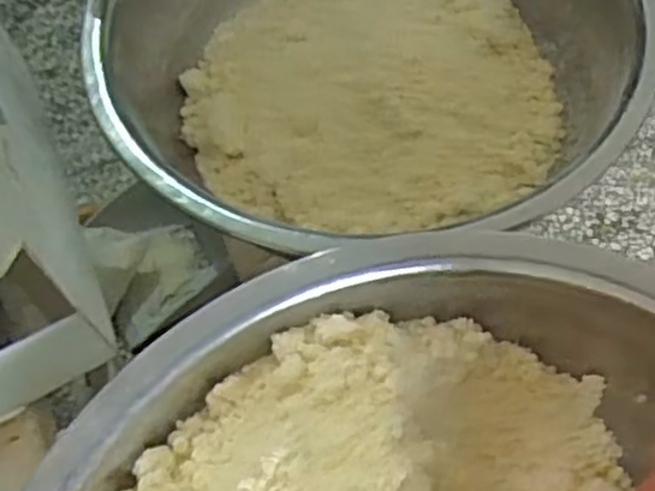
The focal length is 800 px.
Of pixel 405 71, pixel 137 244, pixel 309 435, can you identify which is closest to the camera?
pixel 309 435

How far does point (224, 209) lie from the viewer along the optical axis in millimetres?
672

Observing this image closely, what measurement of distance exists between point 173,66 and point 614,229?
87.9 cm

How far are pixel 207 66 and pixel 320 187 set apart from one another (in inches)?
8.01

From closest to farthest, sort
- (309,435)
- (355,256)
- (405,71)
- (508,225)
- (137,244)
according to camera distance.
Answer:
(309,435), (355,256), (508,225), (405,71), (137,244)

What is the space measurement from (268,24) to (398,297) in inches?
18.67

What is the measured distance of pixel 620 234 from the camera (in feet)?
4.647

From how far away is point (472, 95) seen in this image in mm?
837

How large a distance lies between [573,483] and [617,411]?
6.4 centimetres

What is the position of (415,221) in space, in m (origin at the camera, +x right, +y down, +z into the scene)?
(0.092, -0.025, 0.820)

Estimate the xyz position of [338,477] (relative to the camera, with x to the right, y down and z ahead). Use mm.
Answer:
(7, 127, 440)

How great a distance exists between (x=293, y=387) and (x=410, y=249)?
12.5cm

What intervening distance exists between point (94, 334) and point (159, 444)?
0.126 meters

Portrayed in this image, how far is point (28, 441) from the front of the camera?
2.132 feet

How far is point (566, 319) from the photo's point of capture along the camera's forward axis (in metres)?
0.562

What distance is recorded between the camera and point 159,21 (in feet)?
2.820

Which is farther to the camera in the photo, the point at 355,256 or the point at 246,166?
the point at 246,166

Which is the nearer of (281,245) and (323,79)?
(281,245)

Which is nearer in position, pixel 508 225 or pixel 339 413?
pixel 339 413

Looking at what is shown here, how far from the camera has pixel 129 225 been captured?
1.486 metres

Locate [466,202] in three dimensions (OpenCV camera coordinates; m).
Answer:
(0.144, -0.044, 0.811)

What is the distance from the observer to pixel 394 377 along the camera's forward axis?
50.9 centimetres

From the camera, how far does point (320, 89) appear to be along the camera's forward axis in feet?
2.730
